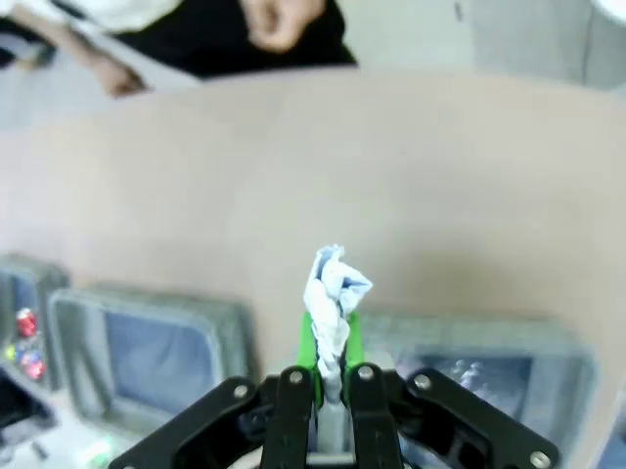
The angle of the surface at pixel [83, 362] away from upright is 8 degrees.
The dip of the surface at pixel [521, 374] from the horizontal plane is 1 degree.
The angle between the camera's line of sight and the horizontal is 73 degrees.
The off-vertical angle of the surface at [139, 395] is 86 degrees.
